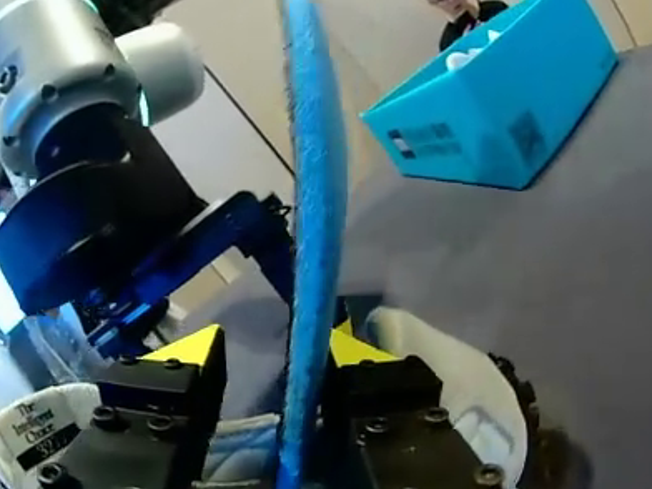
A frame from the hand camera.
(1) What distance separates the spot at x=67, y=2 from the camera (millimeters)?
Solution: 119 mm
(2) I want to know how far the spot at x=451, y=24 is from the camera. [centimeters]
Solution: 130.4 cm
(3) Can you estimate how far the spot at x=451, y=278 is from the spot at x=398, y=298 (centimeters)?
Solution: 5.9 cm
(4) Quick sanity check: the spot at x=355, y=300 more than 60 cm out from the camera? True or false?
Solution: False
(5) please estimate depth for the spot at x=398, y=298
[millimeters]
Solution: 344 mm
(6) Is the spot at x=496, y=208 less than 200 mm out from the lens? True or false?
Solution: False
